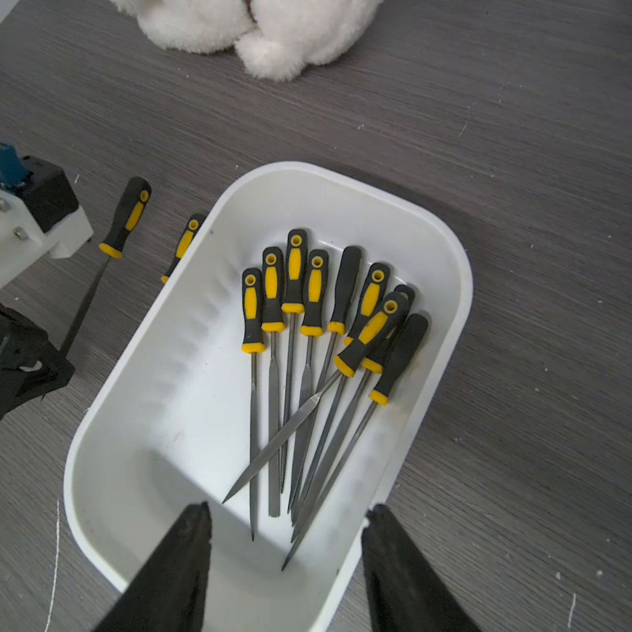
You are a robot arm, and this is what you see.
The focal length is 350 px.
Query: how much sideways and how much vertical for the gripper to target the plush toy
Result: left: 0.5 in; up: 5.9 in
Query: I want to know the distance between the gripper fingertips and the shallow white plastic storage box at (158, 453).
Result: approximately 7.4 in
Query: Determine if the end effector, advanced 5 in along its pointing direction, would still be short of the plush toy.
Result: yep
